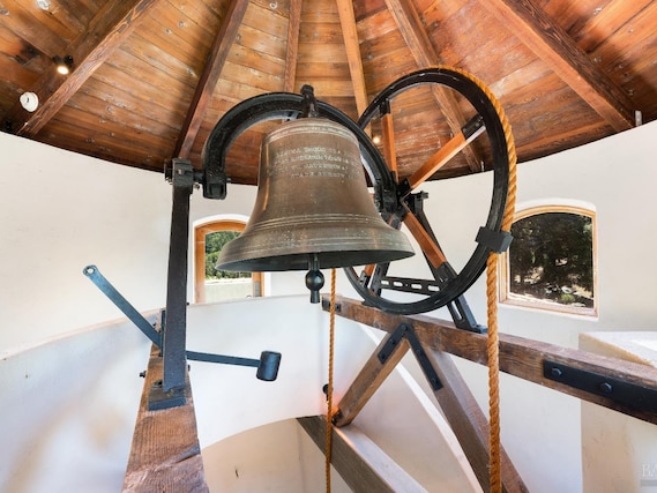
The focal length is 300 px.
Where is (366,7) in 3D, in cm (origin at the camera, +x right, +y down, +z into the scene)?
(25, -152, 193)

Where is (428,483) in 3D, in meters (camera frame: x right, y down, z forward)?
(0.60, 1.40, 1.78)

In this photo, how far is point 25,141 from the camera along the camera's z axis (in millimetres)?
1923

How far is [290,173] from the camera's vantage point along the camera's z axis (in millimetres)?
882

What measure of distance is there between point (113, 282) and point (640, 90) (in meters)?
3.60

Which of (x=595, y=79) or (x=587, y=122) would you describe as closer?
(x=595, y=79)

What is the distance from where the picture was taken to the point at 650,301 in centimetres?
157

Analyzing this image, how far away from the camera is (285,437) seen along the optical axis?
305 centimetres

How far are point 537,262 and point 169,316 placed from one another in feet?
8.33

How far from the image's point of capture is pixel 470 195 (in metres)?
2.53

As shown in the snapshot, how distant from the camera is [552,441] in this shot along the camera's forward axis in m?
2.05

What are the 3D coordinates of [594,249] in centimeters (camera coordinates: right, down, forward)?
(173, 2, 192)

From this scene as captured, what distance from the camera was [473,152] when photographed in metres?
2.53

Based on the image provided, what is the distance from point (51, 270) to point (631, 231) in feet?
11.5

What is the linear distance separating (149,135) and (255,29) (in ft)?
3.86

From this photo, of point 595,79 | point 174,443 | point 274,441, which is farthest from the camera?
point 274,441

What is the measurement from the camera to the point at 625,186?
1684mm

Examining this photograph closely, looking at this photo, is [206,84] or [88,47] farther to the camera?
[206,84]

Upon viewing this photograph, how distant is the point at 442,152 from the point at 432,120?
5.37ft

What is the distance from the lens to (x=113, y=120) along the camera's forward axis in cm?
228

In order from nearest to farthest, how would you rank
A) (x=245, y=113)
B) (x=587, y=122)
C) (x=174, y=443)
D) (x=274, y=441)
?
(x=174, y=443)
(x=245, y=113)
(x=587, y=122)
(x=274, y=441)

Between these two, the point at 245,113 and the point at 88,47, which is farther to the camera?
the point at 88,47

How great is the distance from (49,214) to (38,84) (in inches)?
30.1
